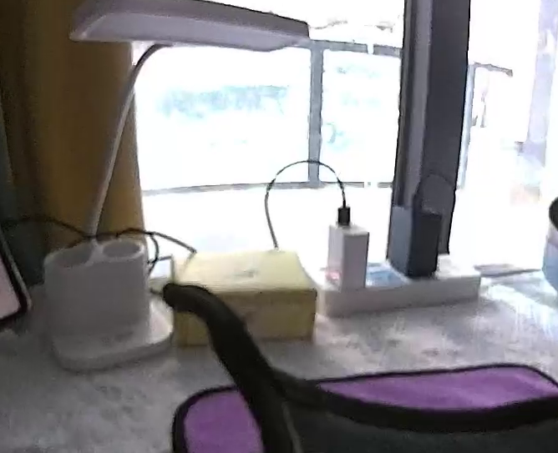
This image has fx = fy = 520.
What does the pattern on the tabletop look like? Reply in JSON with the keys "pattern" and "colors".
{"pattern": "mottled", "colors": ["grey", "white"]}
does the white desk lamp at [113, 306] exceed 700mm in distance from the camera
Write 1 for yes and 0 for no.
0
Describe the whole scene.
A table stands in front of a bright window, with a white desk lamp, a yellow box and a white power strip with adapters plugged into it. A purple item with black edging lies in the foreground, with a dark curved object in front of it. A yellowish-brown curtain hangs on the left.
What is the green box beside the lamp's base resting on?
The box beside the lamp's base is yellow, not green, and it rests on the table.
